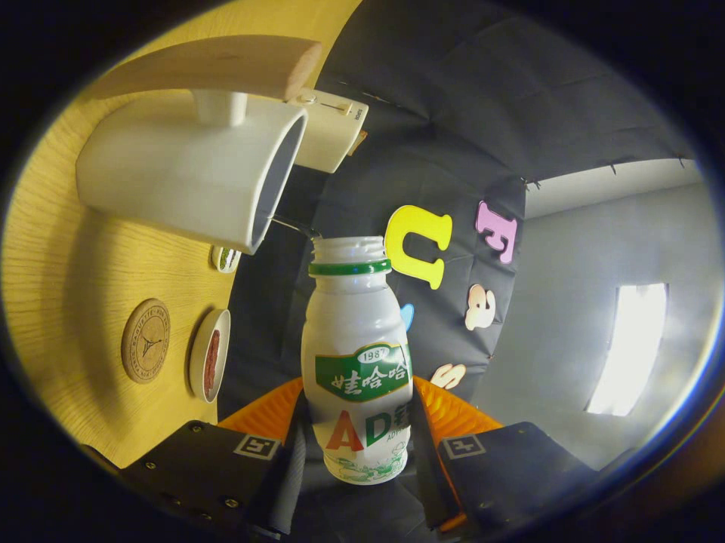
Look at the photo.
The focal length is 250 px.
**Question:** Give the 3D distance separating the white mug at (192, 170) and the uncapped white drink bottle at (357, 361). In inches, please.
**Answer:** 4.7 in

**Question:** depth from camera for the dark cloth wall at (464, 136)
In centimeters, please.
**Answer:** 117.0 cm

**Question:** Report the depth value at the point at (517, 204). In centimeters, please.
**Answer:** 142.1 cm

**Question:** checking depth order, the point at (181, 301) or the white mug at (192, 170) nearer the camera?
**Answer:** The white mug at (192, 170)

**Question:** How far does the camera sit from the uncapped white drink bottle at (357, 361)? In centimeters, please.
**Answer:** 9.4 cm

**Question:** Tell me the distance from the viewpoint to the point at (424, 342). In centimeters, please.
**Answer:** 106.1 cm

